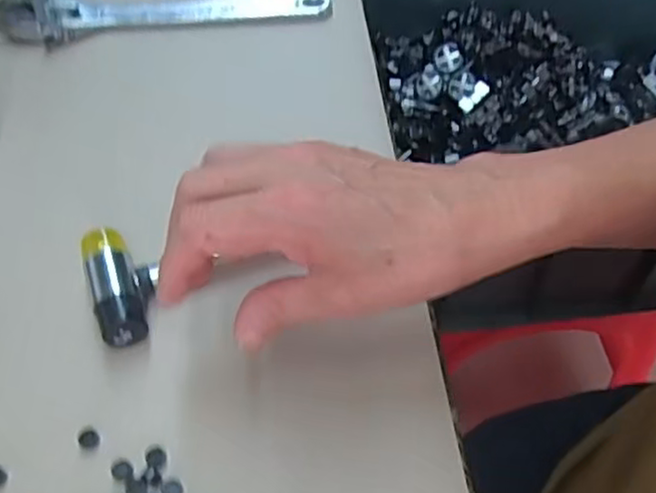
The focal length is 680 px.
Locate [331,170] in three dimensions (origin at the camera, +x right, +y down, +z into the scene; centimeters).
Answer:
(0.1, -2.9, 26.1)

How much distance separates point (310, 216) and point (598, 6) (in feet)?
2.06

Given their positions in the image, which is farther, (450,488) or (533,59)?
(533,59)

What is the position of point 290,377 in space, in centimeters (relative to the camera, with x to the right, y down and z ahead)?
(-1.8, 6.1, 31.4)

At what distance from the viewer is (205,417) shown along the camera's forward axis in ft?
1.00

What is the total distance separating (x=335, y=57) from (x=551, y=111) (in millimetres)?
230

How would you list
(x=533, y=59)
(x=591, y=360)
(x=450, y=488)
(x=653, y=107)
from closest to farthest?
(x=450, y=488) < (x=533, y=59) < (x=653, y=107) < (x=591, y=360)

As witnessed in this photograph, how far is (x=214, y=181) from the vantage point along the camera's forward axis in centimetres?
27.6

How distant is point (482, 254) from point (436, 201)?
27mm

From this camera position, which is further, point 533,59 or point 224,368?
point 533,59

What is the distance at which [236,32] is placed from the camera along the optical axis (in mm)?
499

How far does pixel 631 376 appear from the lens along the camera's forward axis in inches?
34.32

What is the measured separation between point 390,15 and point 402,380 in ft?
1.68

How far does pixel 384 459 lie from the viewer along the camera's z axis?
0.30m

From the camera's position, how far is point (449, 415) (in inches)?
12.07

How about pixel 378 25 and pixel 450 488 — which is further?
pixel 378 25

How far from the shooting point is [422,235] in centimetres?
25.7

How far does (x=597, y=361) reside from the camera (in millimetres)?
870

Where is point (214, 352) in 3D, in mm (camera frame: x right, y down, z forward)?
(-55, 51, 324)

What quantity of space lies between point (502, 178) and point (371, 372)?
0.11 m

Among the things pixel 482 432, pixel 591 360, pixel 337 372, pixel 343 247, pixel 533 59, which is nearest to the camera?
pixel 343 247

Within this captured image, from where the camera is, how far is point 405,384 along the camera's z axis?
0.32m

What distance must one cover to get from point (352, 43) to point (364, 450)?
0.963 feet
